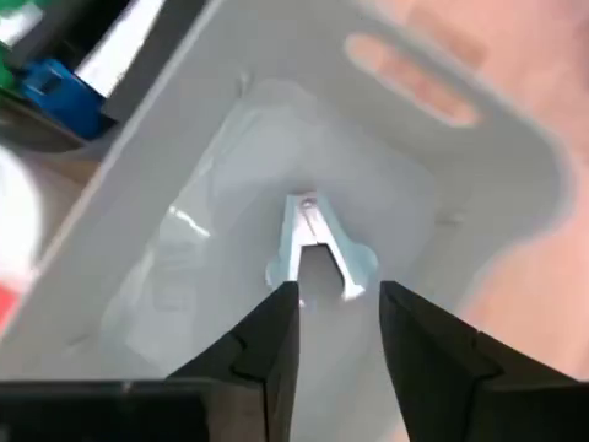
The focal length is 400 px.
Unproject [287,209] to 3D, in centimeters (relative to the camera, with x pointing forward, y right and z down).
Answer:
(19.8, -0.3, -0.6)

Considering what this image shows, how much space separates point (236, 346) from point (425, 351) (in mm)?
36

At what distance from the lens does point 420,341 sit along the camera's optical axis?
0.251 feet

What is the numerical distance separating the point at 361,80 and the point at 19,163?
0.410ft

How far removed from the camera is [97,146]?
165 millimetres

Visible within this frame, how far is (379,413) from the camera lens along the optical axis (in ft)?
0.55

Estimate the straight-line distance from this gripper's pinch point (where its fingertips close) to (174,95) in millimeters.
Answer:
80

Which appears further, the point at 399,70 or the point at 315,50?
the point at 399,70

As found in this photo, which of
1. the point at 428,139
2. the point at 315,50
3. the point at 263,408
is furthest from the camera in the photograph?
the point at 428,139

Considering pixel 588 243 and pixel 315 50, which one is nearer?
pixel 315 50

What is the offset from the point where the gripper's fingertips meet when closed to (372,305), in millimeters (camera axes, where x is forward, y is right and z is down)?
(96, 29, 23)

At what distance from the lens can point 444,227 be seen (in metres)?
0.20

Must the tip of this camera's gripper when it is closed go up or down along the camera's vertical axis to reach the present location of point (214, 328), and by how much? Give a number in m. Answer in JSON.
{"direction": "down", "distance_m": 0.033}

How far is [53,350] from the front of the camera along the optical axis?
0.15 metres

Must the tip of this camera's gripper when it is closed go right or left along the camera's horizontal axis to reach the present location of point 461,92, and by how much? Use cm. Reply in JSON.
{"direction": "right", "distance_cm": 4.8}

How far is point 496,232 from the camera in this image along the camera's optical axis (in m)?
0.16

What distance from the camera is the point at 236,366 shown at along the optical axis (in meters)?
0.06

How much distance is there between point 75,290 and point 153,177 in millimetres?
50

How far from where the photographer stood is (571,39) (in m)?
0.22

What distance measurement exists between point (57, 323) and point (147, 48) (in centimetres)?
11.2

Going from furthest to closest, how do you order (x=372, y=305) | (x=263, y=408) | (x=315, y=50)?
(x=372, y=305)
(x=315, y=50)
(x=263, y=408)

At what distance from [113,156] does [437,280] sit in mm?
143

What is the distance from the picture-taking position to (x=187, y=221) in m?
0.20

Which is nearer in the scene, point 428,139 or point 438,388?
point 438,388

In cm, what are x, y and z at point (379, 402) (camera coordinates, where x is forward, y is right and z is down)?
(17.2, 3.7, 7.9)

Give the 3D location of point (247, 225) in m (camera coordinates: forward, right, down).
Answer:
(0.198, -0.023, 0.002)
